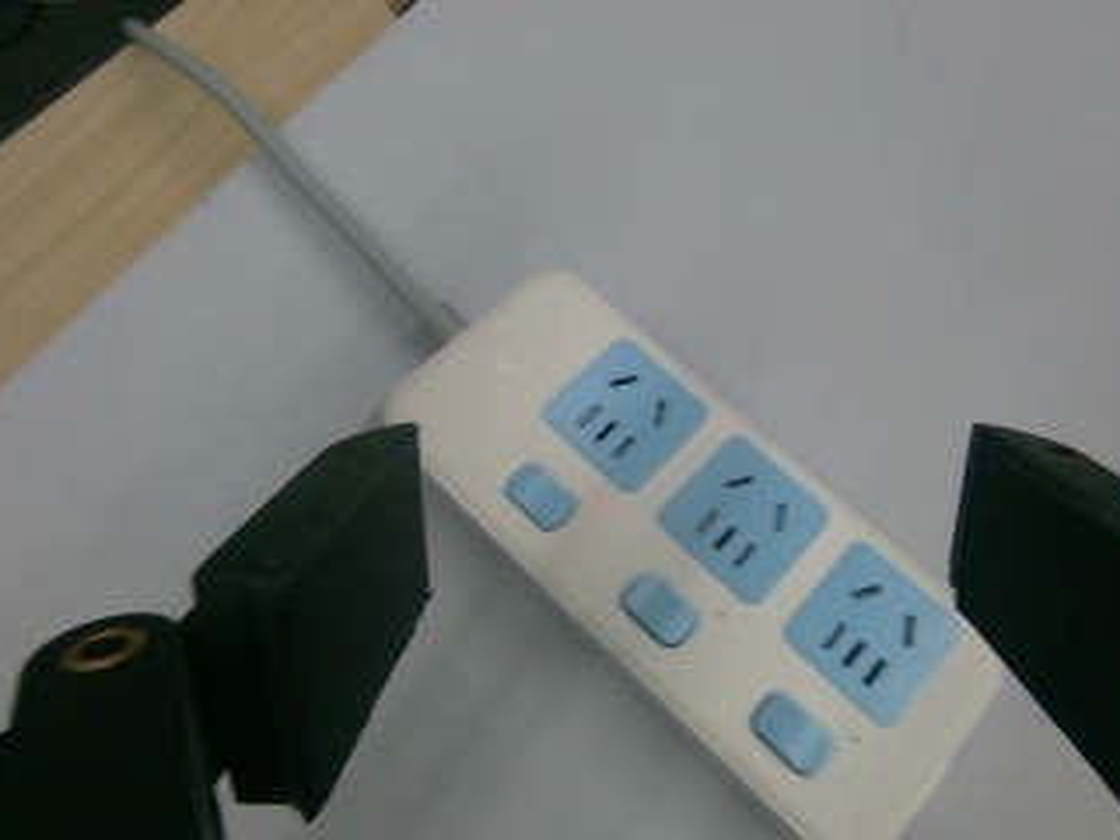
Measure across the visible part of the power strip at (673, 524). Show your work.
Real size: about 16.4 cm
Endpoints: (470, 329), (937, 778)
Size in pixels = sqrt((937 - 470)^2 + (778 - 329)^2) = 648 px
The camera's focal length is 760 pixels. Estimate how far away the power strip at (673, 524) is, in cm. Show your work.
Distance = focal length * real size / size in pixels = 760 * 16.4 / 648 = 19.2 cm
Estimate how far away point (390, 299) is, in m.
0.248
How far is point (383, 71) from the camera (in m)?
0.285
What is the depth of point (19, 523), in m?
0.214
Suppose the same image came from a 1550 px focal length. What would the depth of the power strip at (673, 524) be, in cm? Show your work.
Distance = focal length * real size / size in pixels = 1550 * 16.4 / 648 = 39.2 cm
